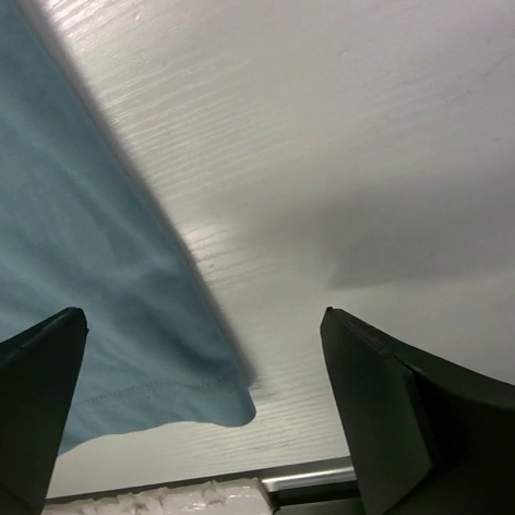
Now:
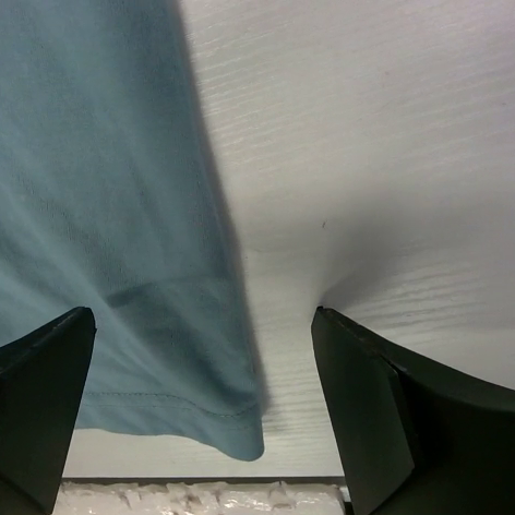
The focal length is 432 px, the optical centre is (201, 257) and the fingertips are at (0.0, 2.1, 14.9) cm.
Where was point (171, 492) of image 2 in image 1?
[121, 502]
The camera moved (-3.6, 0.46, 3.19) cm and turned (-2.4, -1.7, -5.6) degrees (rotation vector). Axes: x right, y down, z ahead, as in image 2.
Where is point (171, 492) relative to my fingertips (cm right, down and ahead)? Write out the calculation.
In image 1: (121, 502)
Lens distortion: small
Corrected for the turn = (121, 502) rotated by (2.4, 1.7, 5.6) degrees = (114, 469)
Disparity in x = 114 - 171 = -57 px
Pixels from centre = 114 - 201 = -87 px
Depth = (focal length * move right - pixels from centre * move ahead) / disparity = (432 * (-3.6) - (-87) * 3.19) / (-57) = (-1555.2 - (-277.53)) / (-57) = -1277.67 / (-57) = 22.4 cm
Right of the camera ≈ -1.6 cm
Down from the camera ≈ 12.3 cm
From the fingertips = (right, down, depth) - fingertips = (-1.6, 12.3, 22.4) - (0.0, 2.1, 14.9) = (-1.6, 10.2, 7.5) cm
Is that point where the fingertips would close? no
